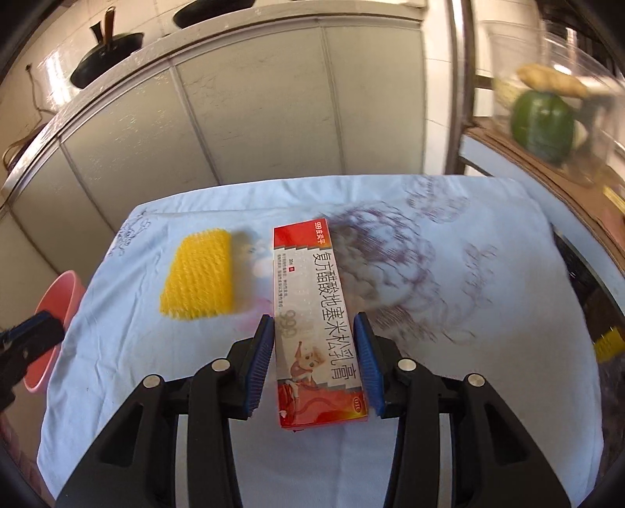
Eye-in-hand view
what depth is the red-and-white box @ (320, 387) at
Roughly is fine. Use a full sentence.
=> The camera sees the red-and-white box @ (320, 387) at a depth of 10 cm.
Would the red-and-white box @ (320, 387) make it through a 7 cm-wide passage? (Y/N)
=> Y
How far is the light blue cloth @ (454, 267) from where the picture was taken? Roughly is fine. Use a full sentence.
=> Measured from the camera, the light blue cloth @ (454, 267) is 15 cm away.
